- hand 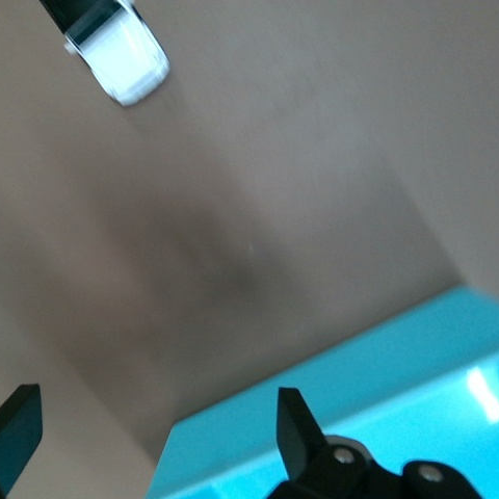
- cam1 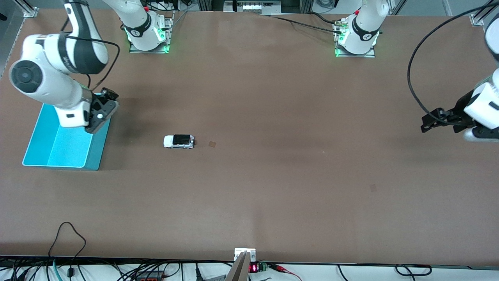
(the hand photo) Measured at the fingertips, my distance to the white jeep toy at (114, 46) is 23.3 centimeters.
